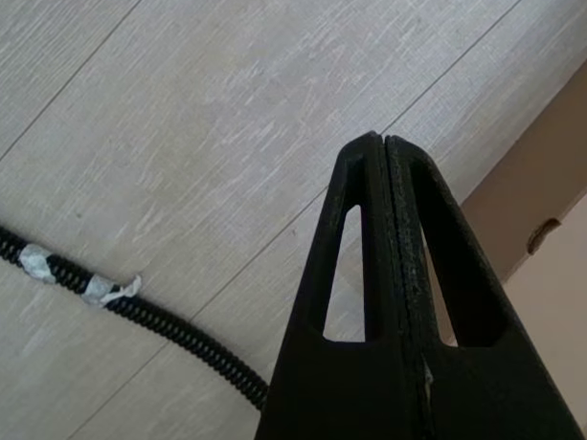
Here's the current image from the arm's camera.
1. In this picture, how far from the camera is the spot at [296, 61]?
0.47 meters
2. Tell me the distance from the viewpoint to the spot at [137, 115].
0.49 meters
3. Estimate the real-world distance between the spot at [456, 128] and the spot at [284, 185].
0.15 meters
4. Give me the depth of the spot at [284, 185].
0.51 meters
